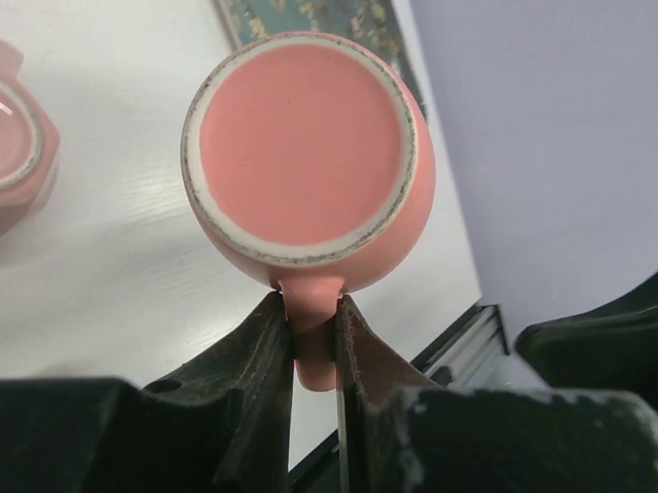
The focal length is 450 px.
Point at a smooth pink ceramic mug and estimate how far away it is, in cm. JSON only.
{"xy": [308, 156], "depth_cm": 10.2}
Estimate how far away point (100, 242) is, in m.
0.292
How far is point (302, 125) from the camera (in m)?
0.102
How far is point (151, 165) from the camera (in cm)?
32.6
